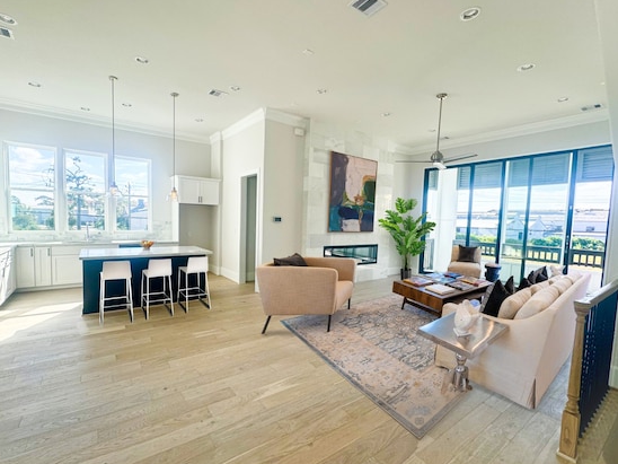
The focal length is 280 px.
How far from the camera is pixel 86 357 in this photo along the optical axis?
2.62 m

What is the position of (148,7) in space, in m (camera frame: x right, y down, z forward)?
(-1.48, -2.05, 2.56)

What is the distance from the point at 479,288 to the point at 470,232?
287 cm

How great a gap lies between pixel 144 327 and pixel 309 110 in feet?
14.2

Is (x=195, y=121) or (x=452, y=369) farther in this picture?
(x=195, y=121)

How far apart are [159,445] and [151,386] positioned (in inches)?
26.8

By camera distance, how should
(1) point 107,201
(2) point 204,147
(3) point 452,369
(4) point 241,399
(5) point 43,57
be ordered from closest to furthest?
(4) point 241,399 < (3) point 452,369 < (5) point 43,57 < (1) point 107,201 < (2) point 204,147

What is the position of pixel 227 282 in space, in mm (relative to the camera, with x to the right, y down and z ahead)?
(-1729, 1066, 5791)

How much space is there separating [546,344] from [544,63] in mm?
3281

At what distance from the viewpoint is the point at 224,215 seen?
6.36 meters

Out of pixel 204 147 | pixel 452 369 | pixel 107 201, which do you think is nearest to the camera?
pixel 452 369

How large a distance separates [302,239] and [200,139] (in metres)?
3.51

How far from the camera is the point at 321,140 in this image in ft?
19.3

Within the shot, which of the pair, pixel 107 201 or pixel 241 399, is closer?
pixel 241 399

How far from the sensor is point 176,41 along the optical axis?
3077 mm

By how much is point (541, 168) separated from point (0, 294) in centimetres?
943

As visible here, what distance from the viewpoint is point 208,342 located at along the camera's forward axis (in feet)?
10.1

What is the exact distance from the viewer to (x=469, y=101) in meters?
4.78

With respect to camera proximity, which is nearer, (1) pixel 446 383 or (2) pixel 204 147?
(1) pixel 446 383

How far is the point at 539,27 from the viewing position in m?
2.94

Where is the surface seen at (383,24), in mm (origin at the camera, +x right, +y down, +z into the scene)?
(706, -2000, 2874)

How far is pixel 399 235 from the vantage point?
23.0 ft

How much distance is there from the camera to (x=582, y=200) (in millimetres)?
5519
